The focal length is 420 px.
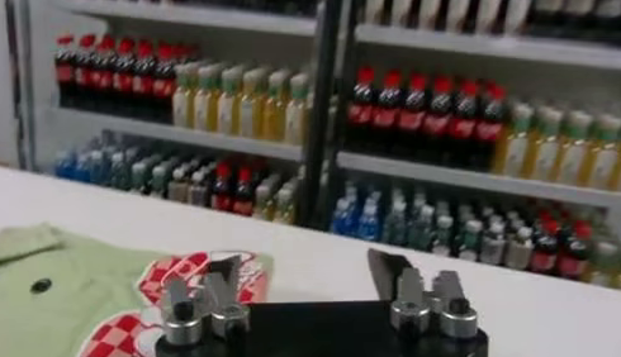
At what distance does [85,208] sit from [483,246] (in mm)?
1053

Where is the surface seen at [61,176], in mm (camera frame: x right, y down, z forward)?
(-864, -7, 1422)

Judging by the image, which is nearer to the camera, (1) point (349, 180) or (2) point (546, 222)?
(2) point (546, 222)

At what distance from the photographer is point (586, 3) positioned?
1.074 meters

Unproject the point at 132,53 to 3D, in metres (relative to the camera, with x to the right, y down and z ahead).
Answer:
(-0.573, -0.401, 1.324)

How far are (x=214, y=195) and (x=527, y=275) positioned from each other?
1016 millimetres

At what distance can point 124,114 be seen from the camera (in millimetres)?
1349

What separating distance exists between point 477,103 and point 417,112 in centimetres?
16.3

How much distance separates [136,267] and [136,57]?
1.150 meters

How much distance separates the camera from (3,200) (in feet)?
1.688

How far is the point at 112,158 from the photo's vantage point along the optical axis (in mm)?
1406

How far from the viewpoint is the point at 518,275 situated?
490mm

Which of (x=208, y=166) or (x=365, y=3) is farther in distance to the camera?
(x=208, y=166)

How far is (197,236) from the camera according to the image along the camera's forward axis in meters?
0.490

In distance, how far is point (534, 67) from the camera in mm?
1392

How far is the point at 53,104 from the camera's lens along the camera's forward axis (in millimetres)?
1398

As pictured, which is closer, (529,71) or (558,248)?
(558,248)

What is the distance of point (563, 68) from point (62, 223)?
4.895 ft

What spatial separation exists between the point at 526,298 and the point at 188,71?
3.707ft

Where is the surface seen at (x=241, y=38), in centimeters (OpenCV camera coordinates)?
(-25.5, -51.4, 153.0)

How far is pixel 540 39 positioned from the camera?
1.119m
